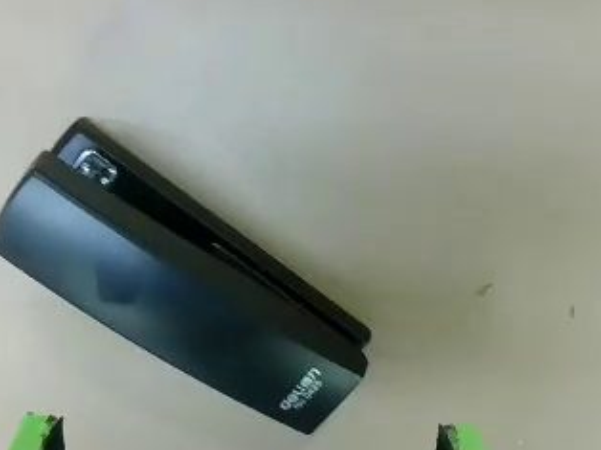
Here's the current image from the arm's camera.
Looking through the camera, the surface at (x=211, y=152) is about 22 centimetres away.
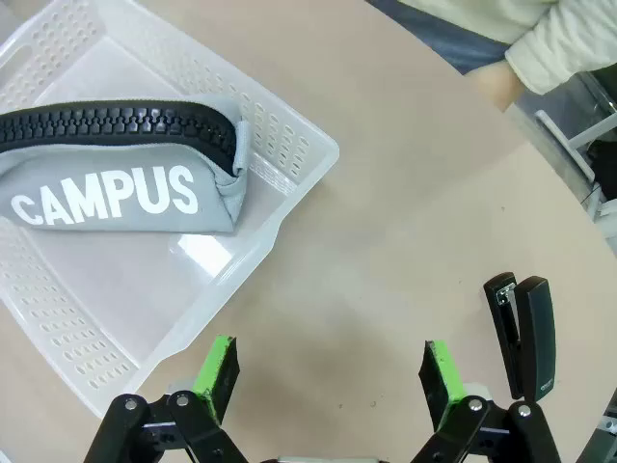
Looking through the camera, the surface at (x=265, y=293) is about 25 centimetres away.
